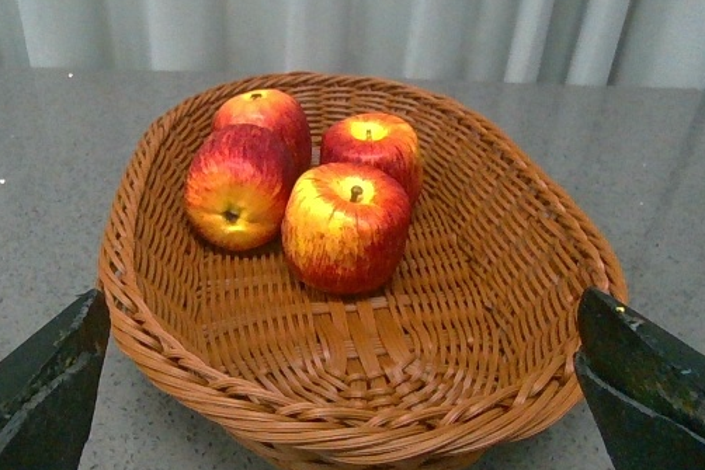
the apple @ <347, 215> real width: 65mm
the apple @ <347, 215>–the rough woven wicker basket @ <388, 389> distance: 83mm
the rough woven wicker basket @ <388, 389> distance from viewpoint: 255mm
